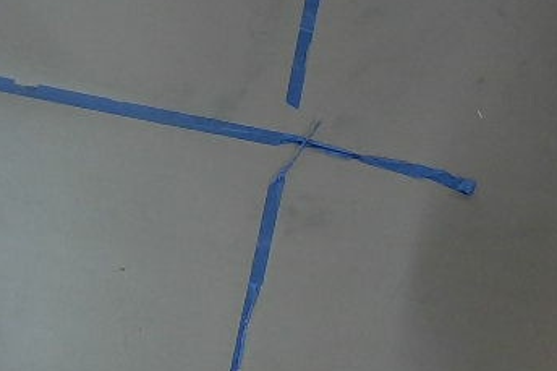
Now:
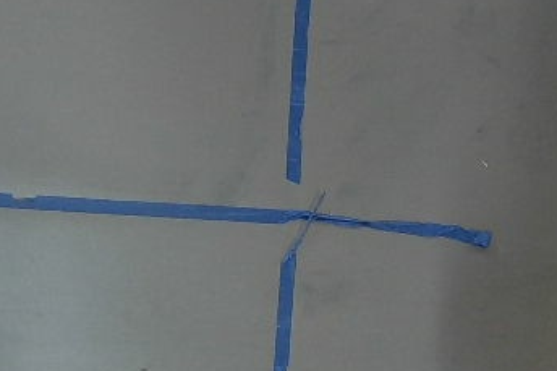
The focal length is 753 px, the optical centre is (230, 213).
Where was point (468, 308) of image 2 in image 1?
[444, 251]
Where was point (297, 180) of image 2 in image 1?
[295, 105]
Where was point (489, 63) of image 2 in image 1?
[499, 17]
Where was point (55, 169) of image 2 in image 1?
[61, 61]
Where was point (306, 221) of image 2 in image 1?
[299, 146]
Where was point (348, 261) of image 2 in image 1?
[335, 191]
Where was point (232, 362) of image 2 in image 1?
[209, 273]
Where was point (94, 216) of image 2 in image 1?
[93, 113]
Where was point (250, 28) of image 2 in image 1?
out of view
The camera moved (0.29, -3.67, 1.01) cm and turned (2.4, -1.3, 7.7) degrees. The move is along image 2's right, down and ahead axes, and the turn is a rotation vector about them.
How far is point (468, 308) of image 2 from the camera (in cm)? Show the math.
In image 1: (444, 251)
Lens distortion: small
Corrected for the turn = (444, 251) rotated by (-2.4, 1.3, -7.7) degrees = (468, 253)
Parallax in y = 253 - 308 = -55 px
Pixels from centre = 253 - 213 = 40 px
Depth = (focal length * move down - pixels from centre * move ahead) / parallax = (753 * (-3.67) - 40 * 1.01) / (-55) = (-2763.51 - 40.4) / (-55) = -2803.91 / (-55) = 51.0 cm
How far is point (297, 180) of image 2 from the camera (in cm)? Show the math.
In image 1: (295, 105)
Lens distortion: small
Corrected for the turn = (295, 105) rotated by (-2.4, 1.3, -7.7) degrees = (299, 128)
Parallax in y = 128 - 180 = -52 px
Pixels from centre = 128 - 213 = -85 px
Depth = (focal length * move down - pixels from centre * move ahead) / parallax = (753 * (-3.67) - (-85) * 1.01) / (-52) = (-2763.51 - (-85.85)) / (-52) = -2677.66 / (-52) = 51.5 cm
